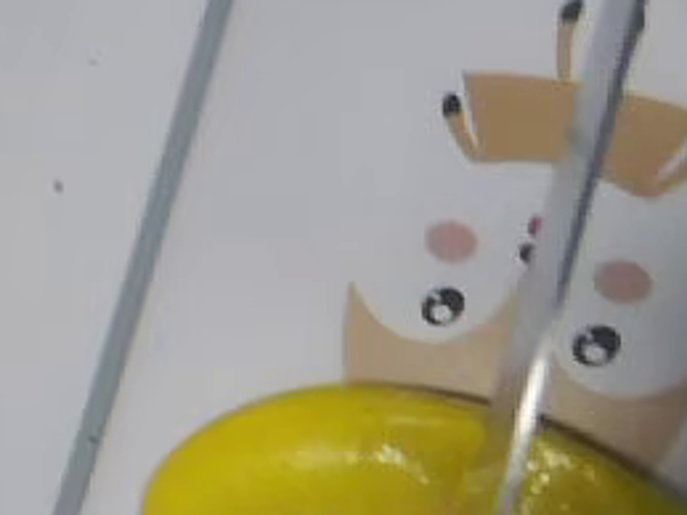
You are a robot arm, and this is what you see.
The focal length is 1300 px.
Tell me how far into the scene point (484, 343) sits, measured from the camera. Tell me briefly.
33.5 centimeters, roughly.

Tell me how far into the scene point (667, 189) sits, measured from the camera. Tell me briefly.
33.2 centimeters, roughly.

Tell me how far into the scene point (46, 503) sits, measured from the camera. Tell me briefly.
36.1 centimeters, roughly.

Tell me how far into the scene point (115, 468) sits, measured from the camera. Tell me briefly.
35.5 centimeters, roughly.

Tell me how far into the scene point (531, 465) sits, measured from the camera. Tell me briefly.
29.3 centimeters, roughly.

Tell me how far into the scene point (242, 171) sits, measured from the camera. Tell me briefly.
36.3 centimeters, roughly.

Estimate depth: point (181, 184). Tell me briefly.
Maybe 36.8 centimeters.

Find the real distance, not the image one, between point (115, 468) and point (667, 189). Tell me briefly.
Estimated: 16.1 centimeters.

